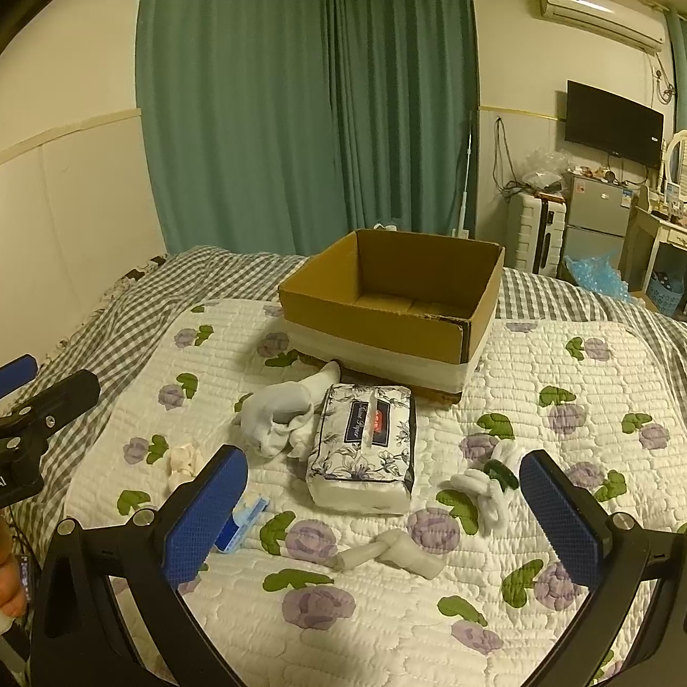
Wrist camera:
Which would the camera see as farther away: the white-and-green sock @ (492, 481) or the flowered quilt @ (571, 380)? the flowered quilt
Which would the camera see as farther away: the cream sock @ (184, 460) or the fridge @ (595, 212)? the fridge
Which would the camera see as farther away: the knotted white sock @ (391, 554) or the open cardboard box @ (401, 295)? the open cardboard box
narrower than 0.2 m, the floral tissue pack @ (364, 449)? yes
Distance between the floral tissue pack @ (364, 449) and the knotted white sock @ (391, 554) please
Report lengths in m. 0.091 m
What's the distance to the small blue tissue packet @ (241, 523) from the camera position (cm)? 24.2 cm
